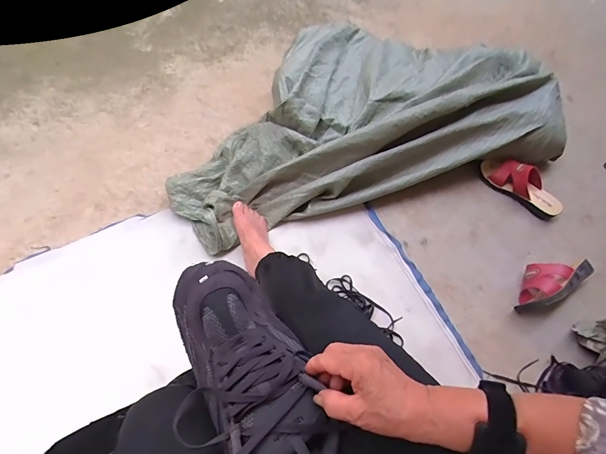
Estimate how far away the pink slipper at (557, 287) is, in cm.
81.4
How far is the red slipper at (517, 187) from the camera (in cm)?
95.3
